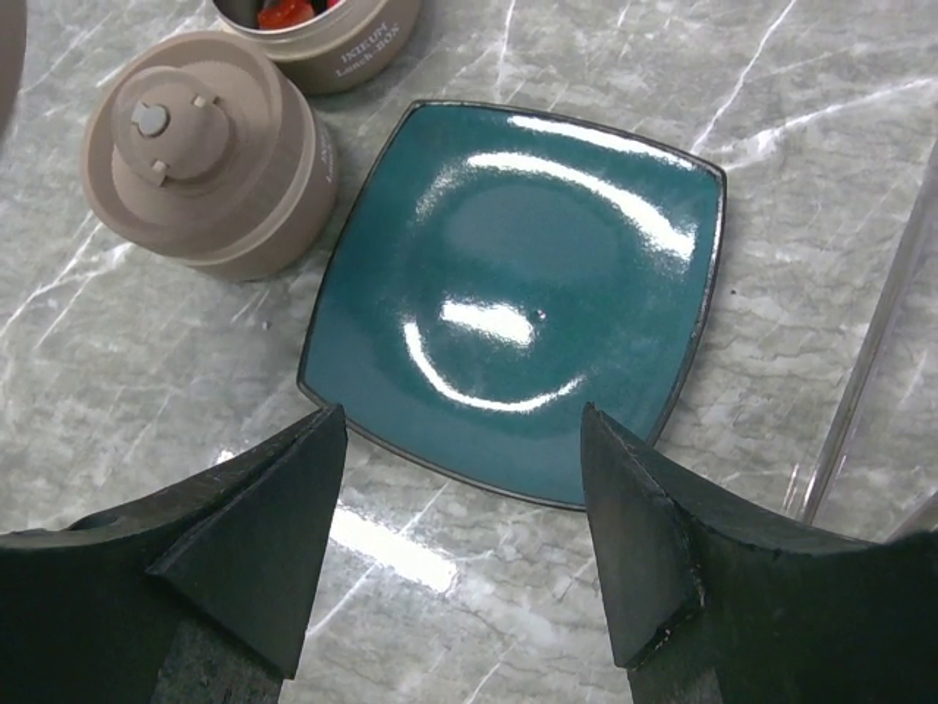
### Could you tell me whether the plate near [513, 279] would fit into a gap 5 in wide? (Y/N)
N

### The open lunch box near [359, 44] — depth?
0.310 m

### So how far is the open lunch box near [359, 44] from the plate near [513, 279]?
0.156 m

